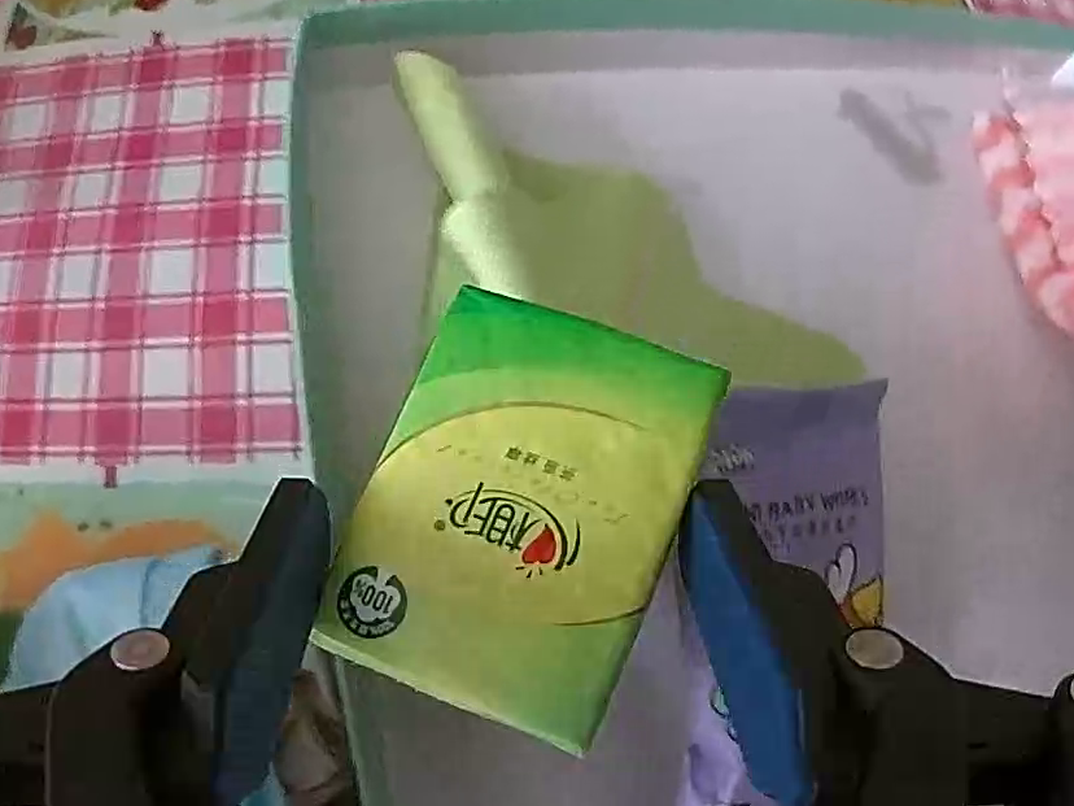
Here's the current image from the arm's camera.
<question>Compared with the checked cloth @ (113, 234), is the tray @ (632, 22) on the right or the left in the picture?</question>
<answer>Right.</answer>
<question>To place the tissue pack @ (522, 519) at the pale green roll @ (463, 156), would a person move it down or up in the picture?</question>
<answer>Up.</answer>
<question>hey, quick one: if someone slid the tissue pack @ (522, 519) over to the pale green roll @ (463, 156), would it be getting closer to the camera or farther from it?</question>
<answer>Farther.</answer>
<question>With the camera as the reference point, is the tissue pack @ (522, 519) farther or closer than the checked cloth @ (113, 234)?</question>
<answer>Closer.</answer>
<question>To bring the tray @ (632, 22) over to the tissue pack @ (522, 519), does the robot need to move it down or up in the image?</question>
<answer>Down.</answer>
